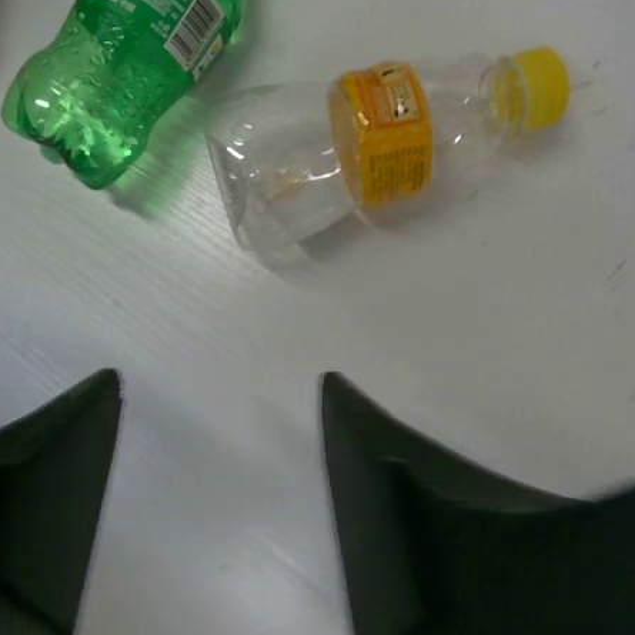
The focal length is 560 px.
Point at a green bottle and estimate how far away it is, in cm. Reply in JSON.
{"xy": [139, 36], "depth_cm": 22.9}
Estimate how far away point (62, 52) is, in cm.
23.1
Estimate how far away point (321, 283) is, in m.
0.269
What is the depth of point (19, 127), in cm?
23.3
